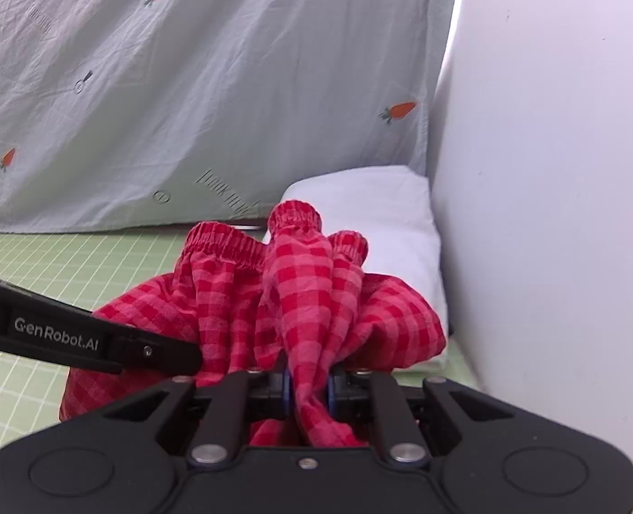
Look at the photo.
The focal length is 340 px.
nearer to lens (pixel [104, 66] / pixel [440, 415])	Pixel [440, 415].
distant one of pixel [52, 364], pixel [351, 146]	Pixel [351, 146].
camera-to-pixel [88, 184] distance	21.0 in.
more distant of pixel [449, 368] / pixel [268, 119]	Pixel [268, 119].
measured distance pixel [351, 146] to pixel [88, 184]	19.6 in.
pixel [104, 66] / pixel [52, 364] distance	19.2 in.
